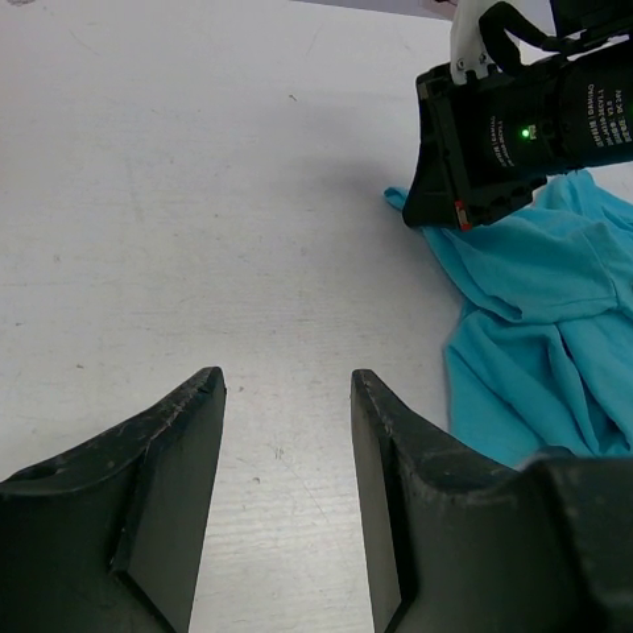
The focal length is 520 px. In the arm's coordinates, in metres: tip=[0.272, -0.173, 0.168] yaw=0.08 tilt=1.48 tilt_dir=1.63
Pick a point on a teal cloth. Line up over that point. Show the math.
Teal cloth: pixel (596, 315)
Going straight down, the gripper lands at: (228, 513)
Offset right in the image ≈ 0.226 m
Offset up in the image ≈ 0.127 m
Image right, in the arm's axes = (cos(yaw), sin(yaw)) = (cos(0.08), sin(0.08)) = (0.997, 0.080)
Image up, in the arm's axes = (-sin(yaw), cos(yaw)) = (-0.080, 0.997)
Move = offset right × image right + offset up × image up = 0.226 × (0.997, 0.080) + 0.127 × (-0.080, 0.997) = (0.215, 0.145) m
Goal = tip + move = (0.272, -0.173) + (0.215, 0.145) = (0.487, -0.028) m
Length of the move = √(0.215² + 0.145²) = 0.259 m
Lined up to begin with (within 0.02 m)? 0.259 ≥ 0.02, so no
